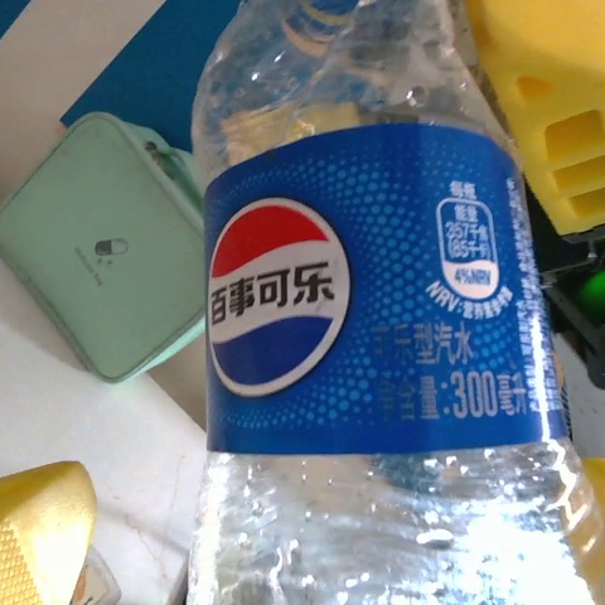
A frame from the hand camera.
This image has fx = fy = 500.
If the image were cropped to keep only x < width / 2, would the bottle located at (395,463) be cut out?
Yes.
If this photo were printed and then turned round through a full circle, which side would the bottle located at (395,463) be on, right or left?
Right.
